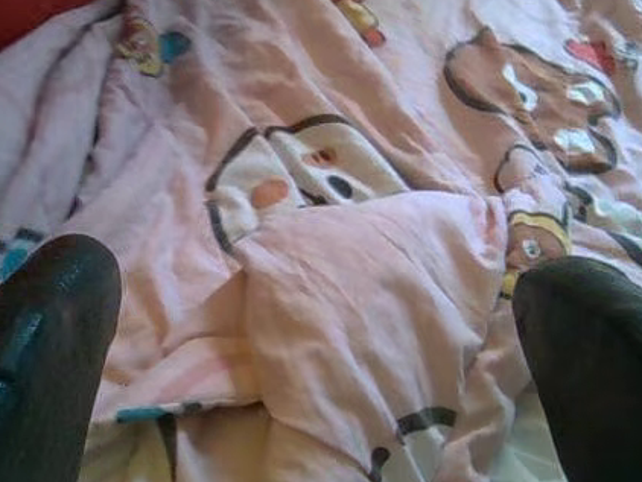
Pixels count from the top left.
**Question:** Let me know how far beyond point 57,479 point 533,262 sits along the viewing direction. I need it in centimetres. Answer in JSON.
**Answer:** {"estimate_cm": 28.3}

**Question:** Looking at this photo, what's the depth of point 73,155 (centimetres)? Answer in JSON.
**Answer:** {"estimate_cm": 41.4}

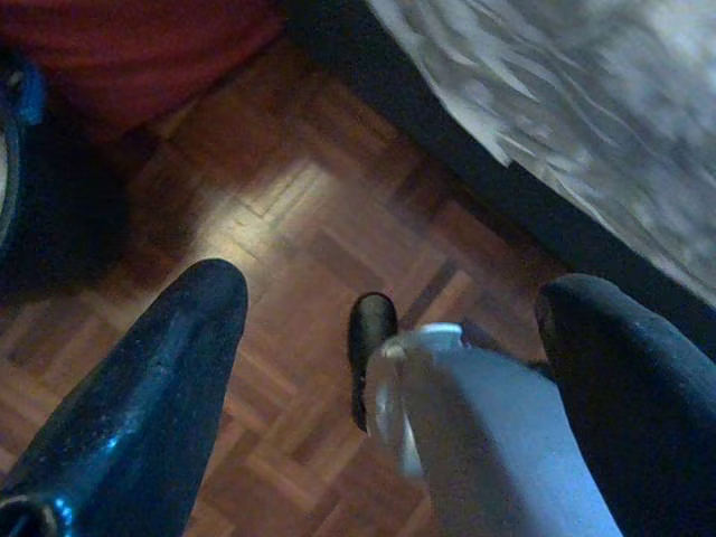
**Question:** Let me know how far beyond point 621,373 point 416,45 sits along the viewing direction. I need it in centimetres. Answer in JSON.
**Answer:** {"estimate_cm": 28.1}

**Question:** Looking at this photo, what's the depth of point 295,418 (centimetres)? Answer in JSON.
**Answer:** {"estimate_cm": 64.2}

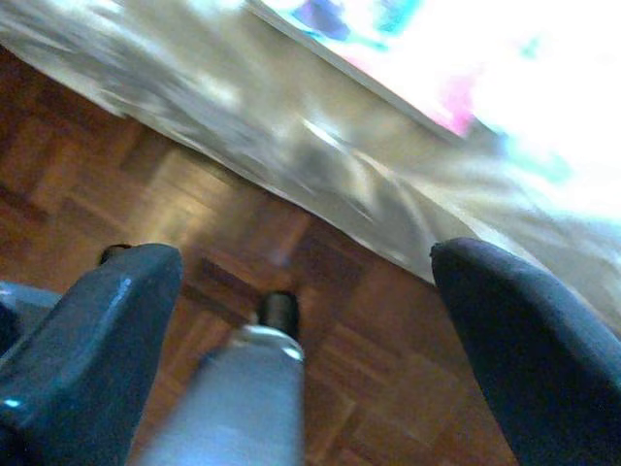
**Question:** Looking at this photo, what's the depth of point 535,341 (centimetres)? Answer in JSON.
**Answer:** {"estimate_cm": 6.5}

